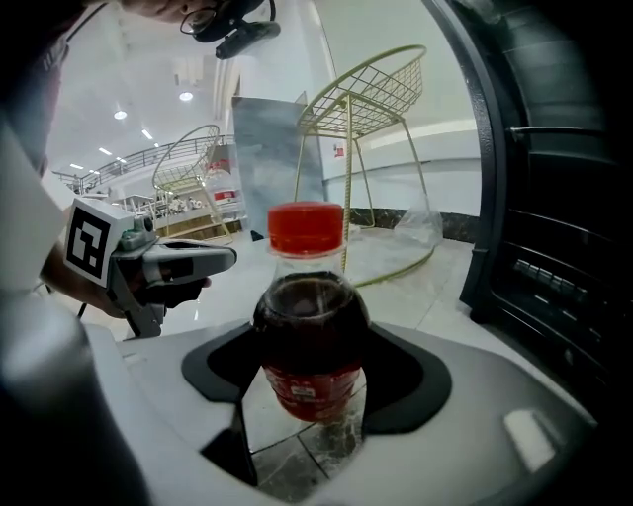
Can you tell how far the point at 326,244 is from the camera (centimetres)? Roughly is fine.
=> 7 centimetres
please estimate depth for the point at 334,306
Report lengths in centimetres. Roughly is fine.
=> 7 centimetres
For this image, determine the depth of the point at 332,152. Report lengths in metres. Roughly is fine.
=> 0.87 metres
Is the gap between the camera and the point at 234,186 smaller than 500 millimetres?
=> no
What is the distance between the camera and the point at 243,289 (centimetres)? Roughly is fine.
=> 34 centimetres
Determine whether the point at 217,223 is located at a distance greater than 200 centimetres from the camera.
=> no
